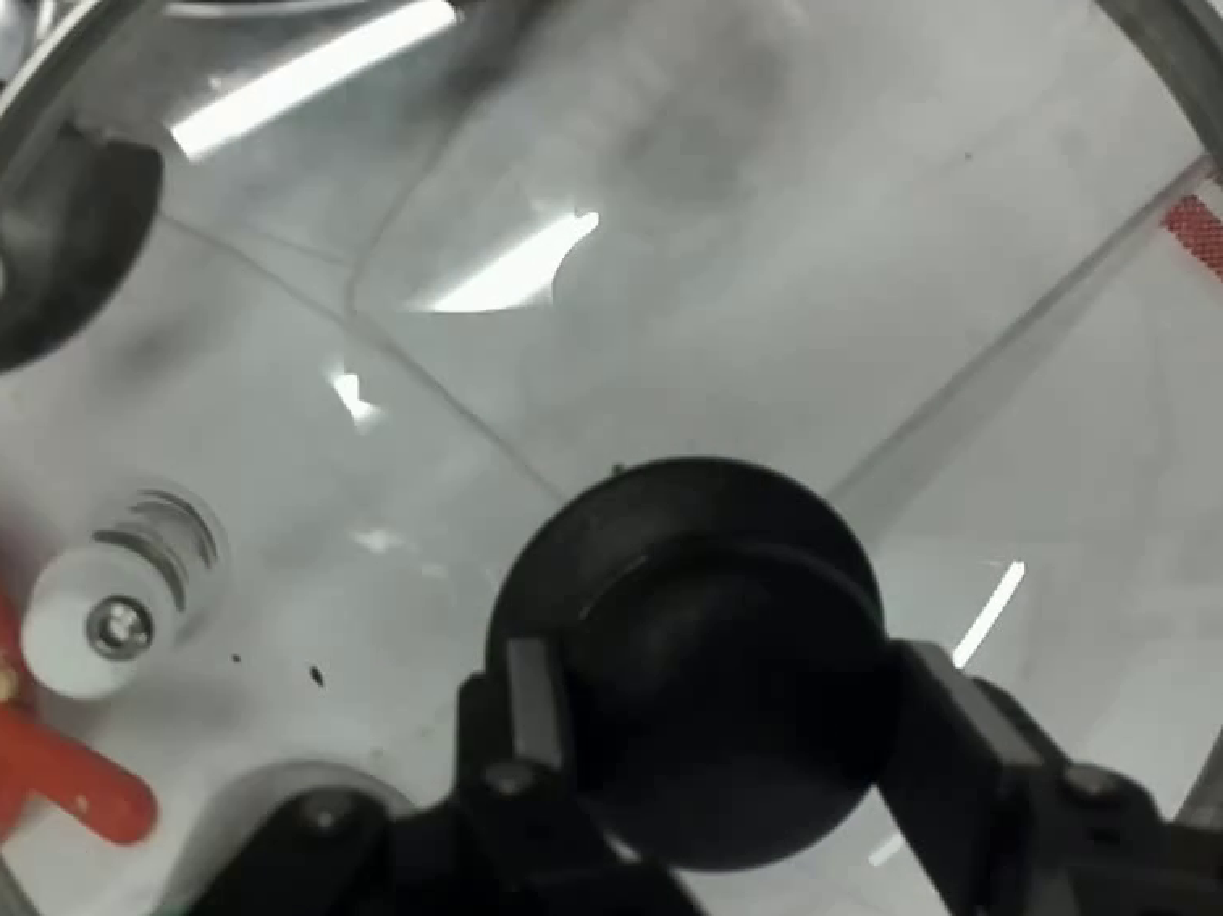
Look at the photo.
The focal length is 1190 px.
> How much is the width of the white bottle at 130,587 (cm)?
3.7
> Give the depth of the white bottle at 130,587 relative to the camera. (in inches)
12.2
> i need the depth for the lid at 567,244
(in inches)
12.4
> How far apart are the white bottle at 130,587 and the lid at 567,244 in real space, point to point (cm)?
14.6
